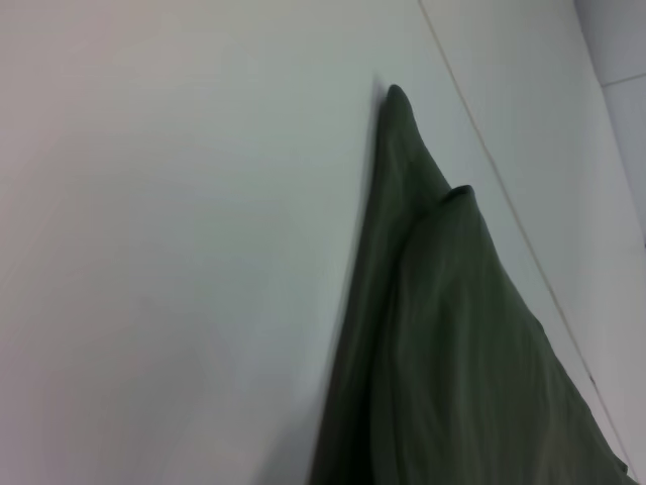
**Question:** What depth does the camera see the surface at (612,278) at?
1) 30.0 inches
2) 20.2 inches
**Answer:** 1) 30.0 inches

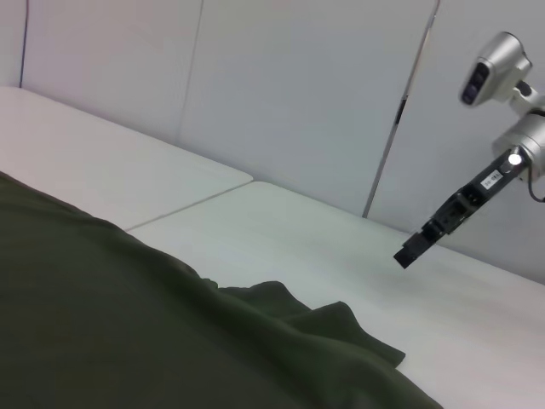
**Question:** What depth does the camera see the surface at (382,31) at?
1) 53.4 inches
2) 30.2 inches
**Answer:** 2) 30.2 inches

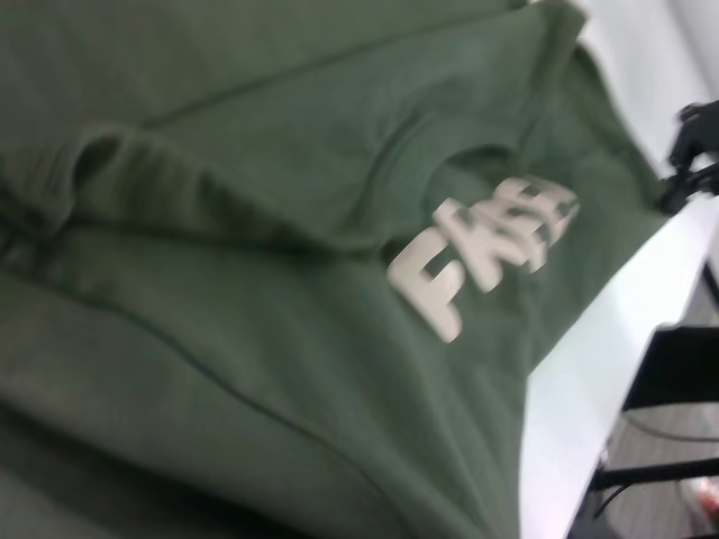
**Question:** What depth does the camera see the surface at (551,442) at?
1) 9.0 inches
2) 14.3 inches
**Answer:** 2) 14.3 inches

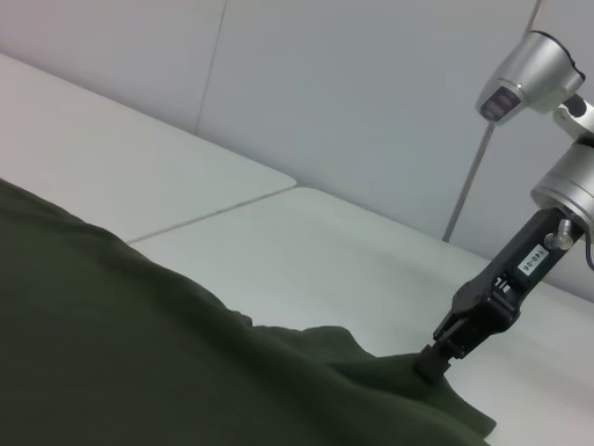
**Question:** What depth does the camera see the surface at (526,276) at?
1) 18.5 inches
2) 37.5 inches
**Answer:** 1) 18.5 inches

